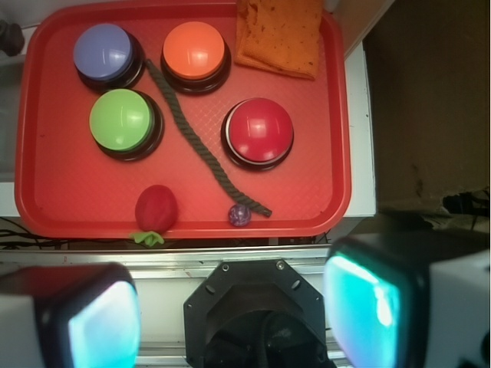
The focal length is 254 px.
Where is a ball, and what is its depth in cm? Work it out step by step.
Location: (240, 215)
Edge pixels: (240, 204), (240, 226)
Size in pixels = 226 − 204 = 22 px
Physical size ≈ 2.5 cm
Distance from the camera = focal length × physical size ÷ size in pixels = 254 × 2.5 ÷ 22 = 28.9 cm
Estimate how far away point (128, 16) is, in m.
0.317
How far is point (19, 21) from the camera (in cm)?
31.8
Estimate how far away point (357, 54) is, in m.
0.326
